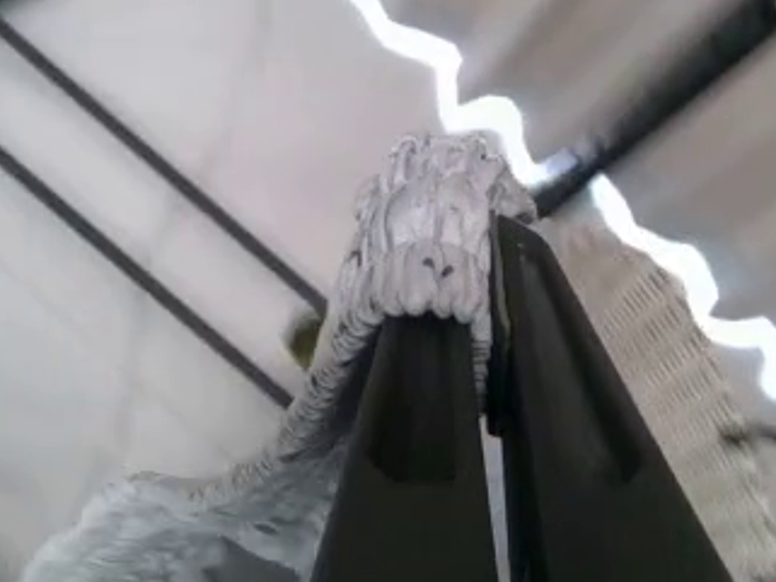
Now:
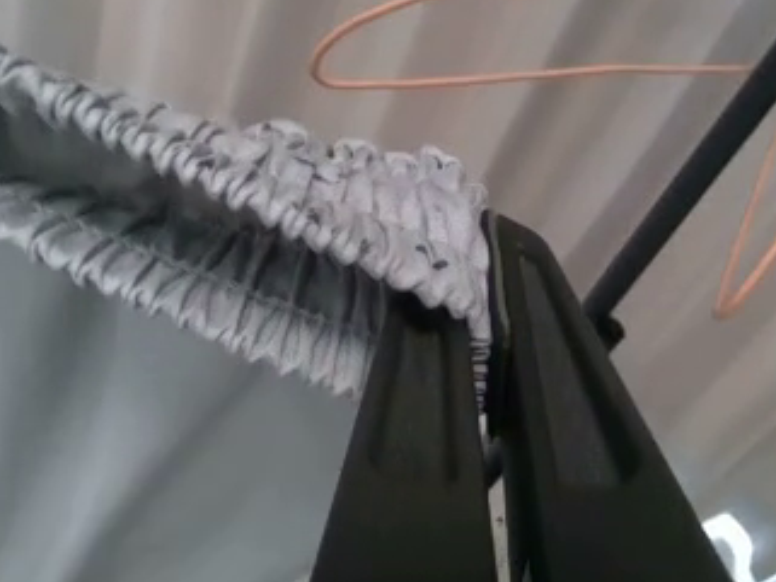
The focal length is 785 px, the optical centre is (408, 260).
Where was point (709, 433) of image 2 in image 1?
[775, 236]
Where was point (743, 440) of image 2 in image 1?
out of view
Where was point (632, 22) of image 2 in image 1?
out of view
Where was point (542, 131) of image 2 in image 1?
out of view
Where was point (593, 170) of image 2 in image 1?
out of view
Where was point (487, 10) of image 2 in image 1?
out of view
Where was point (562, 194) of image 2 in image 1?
out of view
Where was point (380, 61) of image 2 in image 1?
out of view
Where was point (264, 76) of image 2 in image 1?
out of view
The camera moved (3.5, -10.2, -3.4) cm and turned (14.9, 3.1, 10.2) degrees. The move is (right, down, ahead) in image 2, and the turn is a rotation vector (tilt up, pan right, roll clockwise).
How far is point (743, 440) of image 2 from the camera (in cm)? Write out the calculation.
Same point in image 1: out of view, so can't triangulate
Depth by eye ≈ 134.0 cm
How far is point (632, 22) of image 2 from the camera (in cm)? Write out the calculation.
Same point in image 1: out of view, so can't triangulate
Depth by eye ≈ 107.4 cm
